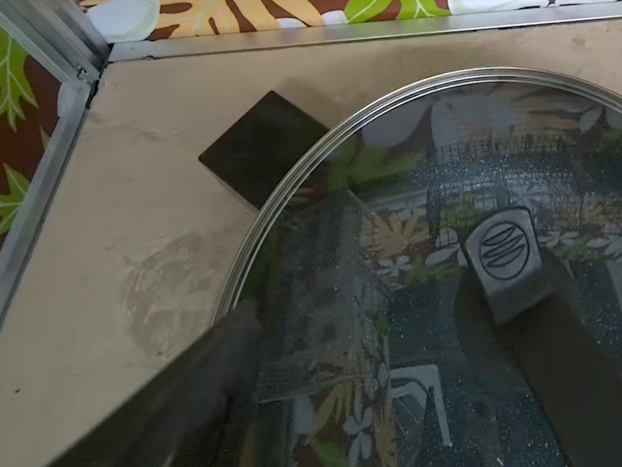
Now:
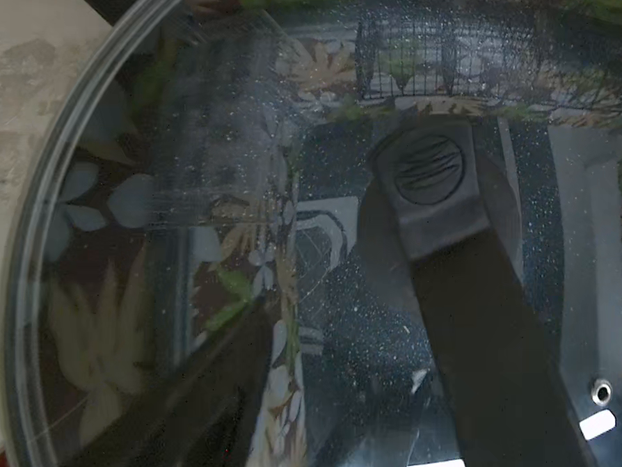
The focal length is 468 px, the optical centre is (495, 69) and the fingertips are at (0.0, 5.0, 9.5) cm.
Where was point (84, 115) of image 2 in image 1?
[240, 284]
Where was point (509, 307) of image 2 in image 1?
[580, 346]
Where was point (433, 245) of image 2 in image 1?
[515, 310]
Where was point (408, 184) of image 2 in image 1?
[489, 263]
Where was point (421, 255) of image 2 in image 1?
[507, 319]
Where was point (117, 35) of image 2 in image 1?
[264, 213]
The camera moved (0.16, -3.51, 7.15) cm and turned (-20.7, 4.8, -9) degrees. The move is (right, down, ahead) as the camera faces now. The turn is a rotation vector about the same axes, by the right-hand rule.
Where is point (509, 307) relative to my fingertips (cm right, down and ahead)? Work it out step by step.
In image 1: (580, 346)
Lens distortion: small
Corrected for the turn = (580, 346) rotated by (20.7, -4.8, 9) degrees = (505, 155)
Disparity in y = 155 - 307 = -152 px
Pixels from centre = 155 - 69 = 86 px
Depth = (focal length · move down - pixels from centre · move ahead) / disparity = (468 · (-3.51) - 86 · 7.15) / (-152) = (-1642.68 - 614.9) / (-152) = -2257.58 / (-152) = 14.9 cm
Right of the camera ≈ 0.5 cm
Down from the camera ≈ 7.1 cm
From the fingertips = (right, down, depth) - fingertips = (0.5, 7.1, 14.9) - (0.0, 5.0, 9.5) = (0.5, 2.1, 5.4) cm
Between the fingers? no
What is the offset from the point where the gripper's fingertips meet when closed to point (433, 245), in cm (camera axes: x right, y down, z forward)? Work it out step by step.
In image 1: (515, 310)
Lens distortion: small
Corrected for the turn = (515, 310) rotated by (20.7, -4.8, 9) degrees = (454, 121)
Disparity in y = 121 - 245 = -124 px
Pixels from centre = 121 - 69 = 52 px
Depth = (focal length · move down - pixels from centre · move ahead) / disparity = (468 · (-3.51) - 52 · 7.15) / (-124) = (-1642.68 - 371.8) / (-124) = -2014.48 / (-124) = 16.2 cm
Right of the camera ≈ -2.1 cm
Down from the camera ≈ 5.7 cm
From the fingertips = (right, down, depth) - fingertips = (-2.1, 5.7, 16.2) - (0.0, 5.0, 9.5) = (-2.1, 0.7, 6.7) cm
Between the fingers? no
